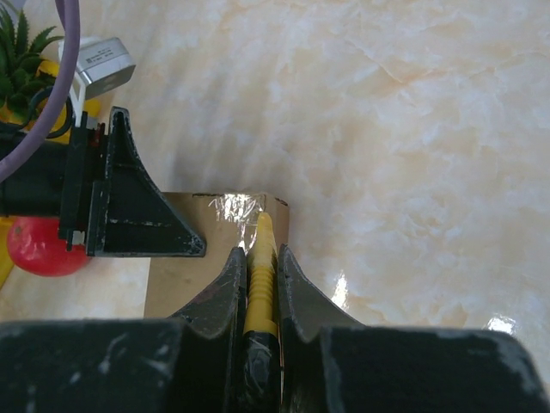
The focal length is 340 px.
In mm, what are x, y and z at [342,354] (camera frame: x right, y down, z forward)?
(7, 15, 34)

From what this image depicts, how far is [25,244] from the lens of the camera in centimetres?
32.7

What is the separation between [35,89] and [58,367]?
43.6 cm

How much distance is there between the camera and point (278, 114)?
0.333 m

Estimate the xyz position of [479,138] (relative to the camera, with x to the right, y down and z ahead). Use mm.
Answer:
(165, -57, 268)

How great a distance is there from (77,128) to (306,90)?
7.96 inches

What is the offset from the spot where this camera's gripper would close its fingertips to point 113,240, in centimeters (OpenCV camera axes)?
(-10.6, 0.1, 7.9)

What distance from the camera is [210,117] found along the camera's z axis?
359mm

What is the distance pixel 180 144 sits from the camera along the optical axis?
367 millimetres

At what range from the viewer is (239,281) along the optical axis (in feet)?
0.342

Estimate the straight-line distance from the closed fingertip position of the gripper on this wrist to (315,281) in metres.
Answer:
0.157

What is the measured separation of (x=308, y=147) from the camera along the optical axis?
316mm

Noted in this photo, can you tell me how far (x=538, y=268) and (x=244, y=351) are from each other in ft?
0.822

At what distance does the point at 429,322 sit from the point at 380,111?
0.594 feet

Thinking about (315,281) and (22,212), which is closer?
(22,212)

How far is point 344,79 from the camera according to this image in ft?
1.034

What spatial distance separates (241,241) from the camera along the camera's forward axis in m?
0.259

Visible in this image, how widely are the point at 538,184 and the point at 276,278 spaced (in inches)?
9.40

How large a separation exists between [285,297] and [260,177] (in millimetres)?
243

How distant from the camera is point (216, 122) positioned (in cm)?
35.6

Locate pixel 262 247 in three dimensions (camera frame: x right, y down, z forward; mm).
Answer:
(-5, 16, 140)

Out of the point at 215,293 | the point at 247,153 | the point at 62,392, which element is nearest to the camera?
the point at 62,392

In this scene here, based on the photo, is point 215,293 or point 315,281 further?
point 315,281

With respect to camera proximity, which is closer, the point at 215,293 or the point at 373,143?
the point at 215,293

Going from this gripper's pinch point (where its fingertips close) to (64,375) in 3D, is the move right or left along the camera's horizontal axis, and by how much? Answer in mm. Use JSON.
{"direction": "left", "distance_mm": 16}

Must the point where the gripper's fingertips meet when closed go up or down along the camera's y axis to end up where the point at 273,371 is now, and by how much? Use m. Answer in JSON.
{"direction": "down", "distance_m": 0.023}

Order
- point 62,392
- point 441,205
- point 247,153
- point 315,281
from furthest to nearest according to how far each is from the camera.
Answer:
1. point 247,153
2. point 315,281
3. point 441,205
4. point 62,392
